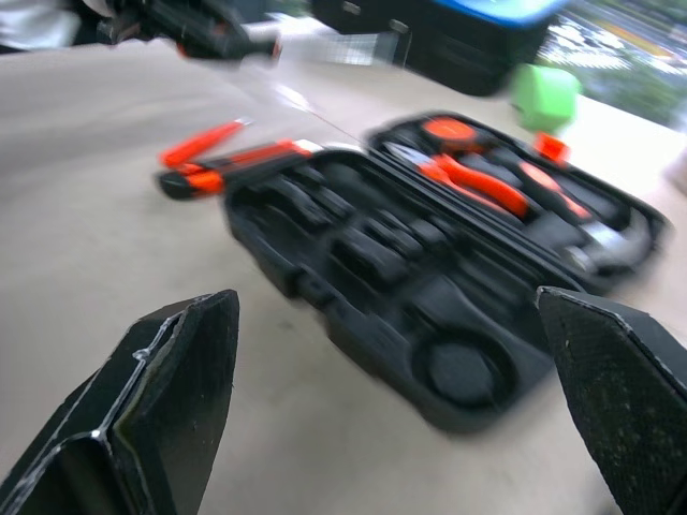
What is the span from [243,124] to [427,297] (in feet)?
0.959

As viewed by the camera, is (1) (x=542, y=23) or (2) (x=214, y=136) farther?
(1) (x=542, y=23)

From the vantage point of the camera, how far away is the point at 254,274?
0.291m

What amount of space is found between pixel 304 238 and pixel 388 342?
4.21 inches

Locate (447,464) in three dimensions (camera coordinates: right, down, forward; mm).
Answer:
(54, 99, 207)

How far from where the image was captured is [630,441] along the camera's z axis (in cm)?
6.9

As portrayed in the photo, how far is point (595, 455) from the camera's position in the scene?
0.079 metres

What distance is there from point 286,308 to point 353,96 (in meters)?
0.347

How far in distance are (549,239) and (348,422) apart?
201mm

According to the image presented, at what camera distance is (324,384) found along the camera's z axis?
234 millimetres

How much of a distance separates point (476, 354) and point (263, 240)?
6.07 inches

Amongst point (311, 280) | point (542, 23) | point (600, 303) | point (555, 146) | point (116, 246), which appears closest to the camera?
point (600, 303)

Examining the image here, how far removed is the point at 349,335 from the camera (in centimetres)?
23.7

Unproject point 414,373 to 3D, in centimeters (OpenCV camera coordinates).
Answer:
(4.2, 5.9, 22.5)

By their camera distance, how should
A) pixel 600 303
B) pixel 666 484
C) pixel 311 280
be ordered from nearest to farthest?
pixel 666 484 < pixel 600 303 < pixel 311 280

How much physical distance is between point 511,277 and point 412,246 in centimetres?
7.0

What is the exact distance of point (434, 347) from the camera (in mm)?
240

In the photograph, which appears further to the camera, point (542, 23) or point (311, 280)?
point (542, 23)

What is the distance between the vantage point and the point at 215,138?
0.407 m

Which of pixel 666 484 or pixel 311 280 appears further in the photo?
pixel 311 280

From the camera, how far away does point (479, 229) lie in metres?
0.306

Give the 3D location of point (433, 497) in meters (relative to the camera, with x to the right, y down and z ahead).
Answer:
(0.045, 0.109, 0.196)

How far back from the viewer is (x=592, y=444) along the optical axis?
80 millimetres
